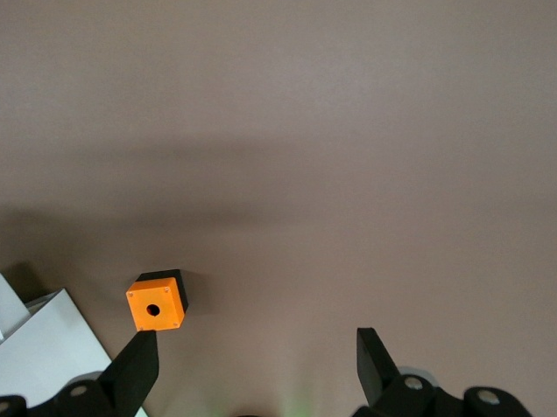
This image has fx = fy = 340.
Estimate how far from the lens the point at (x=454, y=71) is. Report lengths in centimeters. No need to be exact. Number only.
50
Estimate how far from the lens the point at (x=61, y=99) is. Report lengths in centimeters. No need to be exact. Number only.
51
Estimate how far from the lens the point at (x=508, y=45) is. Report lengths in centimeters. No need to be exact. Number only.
49
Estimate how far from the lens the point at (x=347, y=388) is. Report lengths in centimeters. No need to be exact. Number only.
67
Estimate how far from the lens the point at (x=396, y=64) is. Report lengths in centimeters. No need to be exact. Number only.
50
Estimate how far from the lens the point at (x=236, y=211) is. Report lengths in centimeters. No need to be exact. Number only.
57
